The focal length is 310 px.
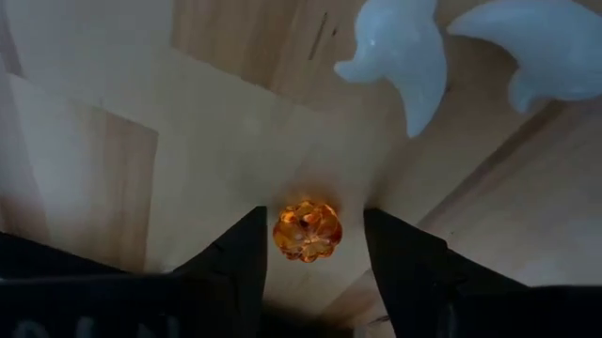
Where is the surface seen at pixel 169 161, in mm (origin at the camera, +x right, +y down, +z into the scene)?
(-42, -3, 96)

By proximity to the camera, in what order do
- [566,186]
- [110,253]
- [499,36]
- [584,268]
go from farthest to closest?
[110,253]
[584,268]
[566,186]
[499,36]

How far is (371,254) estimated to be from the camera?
0.336 feet

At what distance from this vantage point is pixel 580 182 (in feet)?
0.274

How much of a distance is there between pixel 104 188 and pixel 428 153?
0.109m

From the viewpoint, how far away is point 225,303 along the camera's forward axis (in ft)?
0.172

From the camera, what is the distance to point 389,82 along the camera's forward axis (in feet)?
0.235

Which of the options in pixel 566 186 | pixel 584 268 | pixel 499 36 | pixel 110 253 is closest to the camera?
pixel 499 36

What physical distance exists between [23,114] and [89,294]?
0.287ft

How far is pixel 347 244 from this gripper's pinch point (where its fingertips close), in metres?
0.010

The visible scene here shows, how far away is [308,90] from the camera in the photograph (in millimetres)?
76

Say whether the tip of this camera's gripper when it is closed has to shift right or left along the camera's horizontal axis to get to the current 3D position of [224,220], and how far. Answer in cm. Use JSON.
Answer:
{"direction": "left", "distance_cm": 3.9}

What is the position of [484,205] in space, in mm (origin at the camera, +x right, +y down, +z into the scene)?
(56, 10, 92)

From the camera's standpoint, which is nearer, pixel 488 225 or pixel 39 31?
pixel 39 31

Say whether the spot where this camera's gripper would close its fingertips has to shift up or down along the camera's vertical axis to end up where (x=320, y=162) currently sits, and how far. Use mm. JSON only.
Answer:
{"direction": "up", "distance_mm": 22}

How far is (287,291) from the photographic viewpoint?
0.454ft

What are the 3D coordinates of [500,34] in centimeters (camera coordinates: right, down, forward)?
(4.1, -2.9, 6.2)

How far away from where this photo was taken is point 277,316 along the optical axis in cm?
15.6

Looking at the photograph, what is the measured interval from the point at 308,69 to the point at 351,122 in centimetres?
1.8

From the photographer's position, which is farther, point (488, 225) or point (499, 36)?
point (488, 225)

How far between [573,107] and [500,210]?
1.40 inches

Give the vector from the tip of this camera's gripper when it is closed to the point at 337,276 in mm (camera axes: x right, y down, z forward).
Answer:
(4, 25, 17)

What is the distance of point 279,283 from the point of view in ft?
0.443

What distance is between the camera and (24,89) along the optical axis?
0.279ft

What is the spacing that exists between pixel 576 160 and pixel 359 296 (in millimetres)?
93

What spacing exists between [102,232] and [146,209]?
3.0 centimetres

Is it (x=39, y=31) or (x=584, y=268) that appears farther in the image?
(x=584, y=268)
